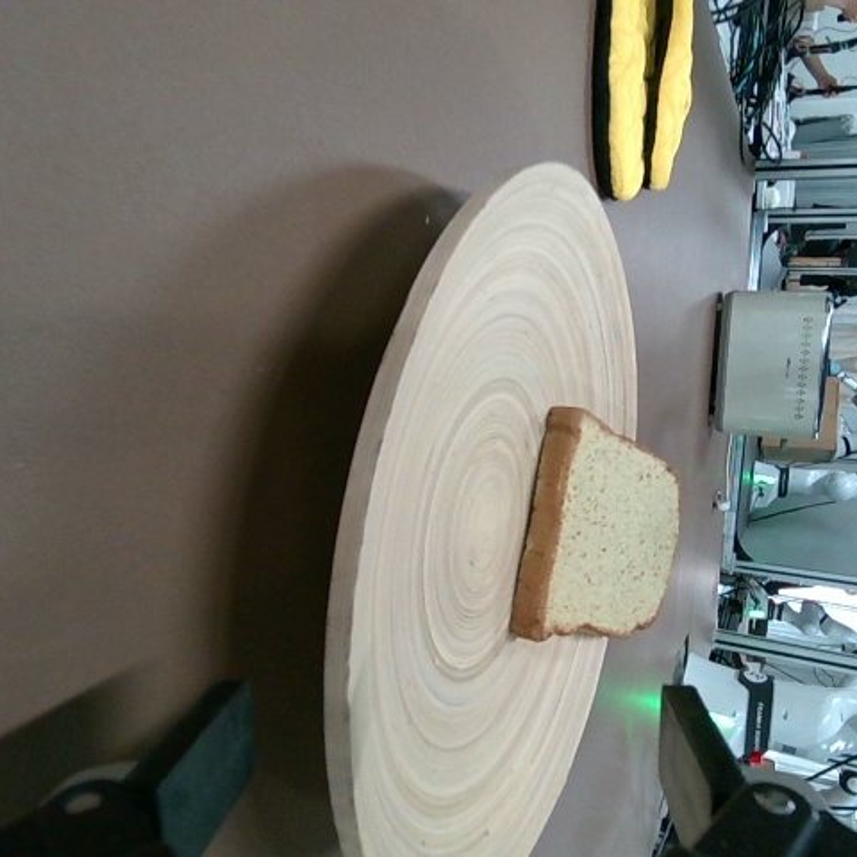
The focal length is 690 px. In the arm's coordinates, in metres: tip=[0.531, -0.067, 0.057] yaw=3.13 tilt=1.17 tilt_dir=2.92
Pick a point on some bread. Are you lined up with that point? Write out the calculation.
Bread: at (600, 540)
Where the gripper would land if lowered vertically: (243, 640)
Gap right in the picture ~ 0.210 m
Gap up in the picture ~ -0.052 m (measured parallel to the ground, though from here the point appears above the landing spot)
Picture right, in the arm's axes = (cos(yaw), sin(yaw)) = (cos(3.13), sin(3.13)) = (-1.000, 0.012)
Picture up, in the arm's axes = (-sin(yaw), cos(yaw)) = (-0.012, -1.000)
Move = gap right * picture right + gap up * picture up = 0.210 * (-1.000, 0.012) + (-0.052) * (-0.012, -1.000) = (-0.209, 0.055) m
Target = tip + move = (0.531, -0.067) + (-0.209, 0.055) = (0.322, -0.012) m
Distance to move = sqrt((-0.209)**2 + 0.055**2) = 0.216 m
Lined up (within 0.02 m)? 0.216 >= 0.02, so no
